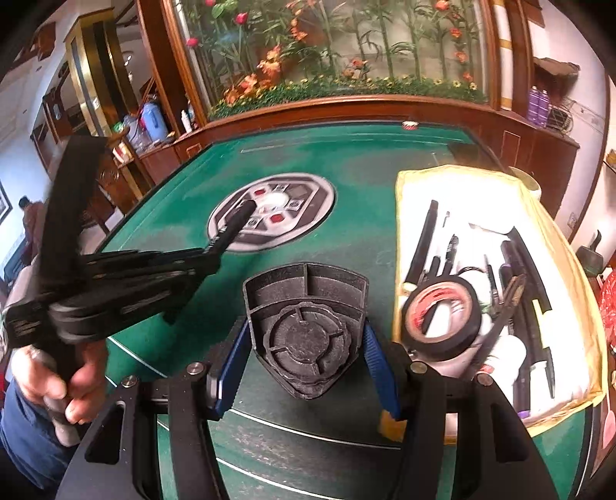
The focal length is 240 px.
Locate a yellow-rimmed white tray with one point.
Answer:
(569, 269)

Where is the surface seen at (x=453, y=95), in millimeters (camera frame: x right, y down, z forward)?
(779, -870, 850)

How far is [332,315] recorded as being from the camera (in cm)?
10.8

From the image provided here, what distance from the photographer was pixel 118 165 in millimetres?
1495

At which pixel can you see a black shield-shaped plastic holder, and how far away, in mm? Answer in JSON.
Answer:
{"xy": [305, 323], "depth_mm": 107}

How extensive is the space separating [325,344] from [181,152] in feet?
5.57

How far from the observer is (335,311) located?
0.371 feet

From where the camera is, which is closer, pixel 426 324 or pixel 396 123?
pixel 426 324

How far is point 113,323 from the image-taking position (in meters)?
0.09

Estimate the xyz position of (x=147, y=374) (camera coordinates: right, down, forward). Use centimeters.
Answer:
(-16.0, 11.5, 17.7)

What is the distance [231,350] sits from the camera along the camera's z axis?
88mm

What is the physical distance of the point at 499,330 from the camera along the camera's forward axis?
0.12 metres

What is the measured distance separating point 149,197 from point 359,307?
0.62 metres

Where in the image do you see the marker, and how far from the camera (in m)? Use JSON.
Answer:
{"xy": [241, 215], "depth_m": 0.221}

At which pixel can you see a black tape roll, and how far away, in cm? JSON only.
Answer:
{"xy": [442, 312], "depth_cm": 16.4}

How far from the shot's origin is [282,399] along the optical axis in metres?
0.15

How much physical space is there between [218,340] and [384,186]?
0.960 feet

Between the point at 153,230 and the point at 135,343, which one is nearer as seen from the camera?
the point at 135,343

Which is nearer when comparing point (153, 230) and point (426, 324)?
point (426, 324)

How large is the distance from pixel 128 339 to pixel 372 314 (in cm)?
27.0

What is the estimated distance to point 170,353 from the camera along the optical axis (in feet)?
0.63
